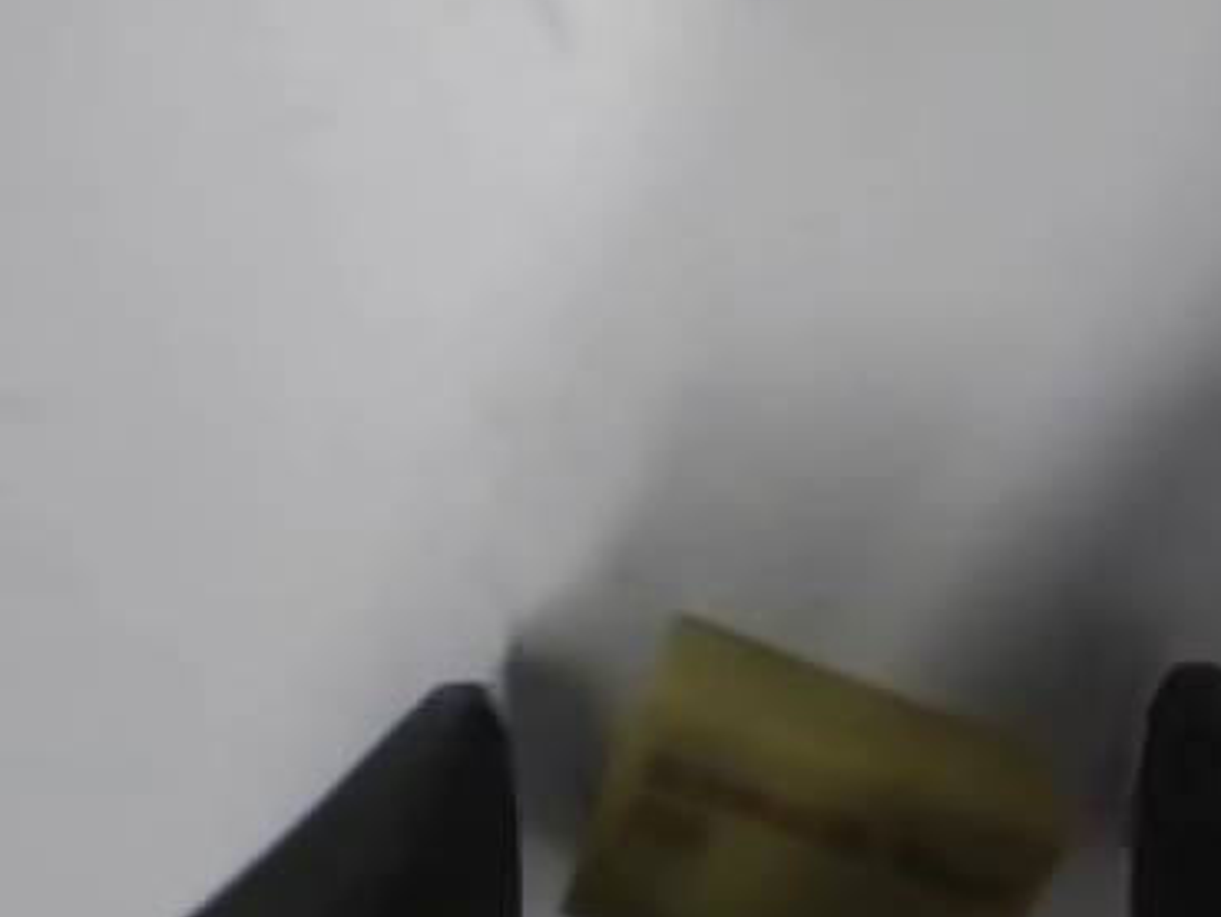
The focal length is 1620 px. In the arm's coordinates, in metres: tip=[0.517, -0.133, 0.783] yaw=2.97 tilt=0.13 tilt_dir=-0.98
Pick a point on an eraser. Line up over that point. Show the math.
Eraser: pixel (815, 832)
Going straight down, the gripper lands at: (832, 809)
Error right in the picture ≈ 0.000 m
Error up in the picture ≈ 0.005 m
Picture right, in the arm's axes = (cos(yaw), sin(yaw)) = (cos(2.97), sin(2.97)) = (-0.985, 0.171)
Picture up, in the arm's axes = (-sin(yaw), cos(yaw)) = (-0.171, -0.985)
Move = error right · picture right + error up · picture up = 0.000 · (-0.985, 0.171) + 0.005 · (-0.171, -0.985) = (-0.001, -0.005) m
Goal = tip + move = (0.517, -0.133) + (-0.001, -0.005) = (0.516, -0.138) m
Length of the move = √((-0.001)² + (-0.005)²) = 0.005 m
Lined up before the move (within 0.02 m)? 0.005 < 0.02, so yes
